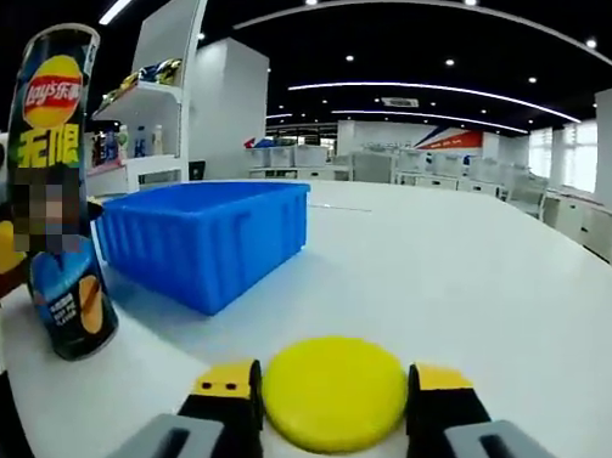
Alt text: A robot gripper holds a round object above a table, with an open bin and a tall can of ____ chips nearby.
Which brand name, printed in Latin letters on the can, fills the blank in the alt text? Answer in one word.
Lay's
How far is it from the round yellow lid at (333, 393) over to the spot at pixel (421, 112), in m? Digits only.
6.257
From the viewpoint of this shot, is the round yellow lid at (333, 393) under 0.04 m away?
no
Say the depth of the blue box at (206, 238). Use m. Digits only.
0.149
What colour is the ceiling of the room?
Black
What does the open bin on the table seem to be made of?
Plastic
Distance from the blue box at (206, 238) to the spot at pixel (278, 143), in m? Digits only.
2.826
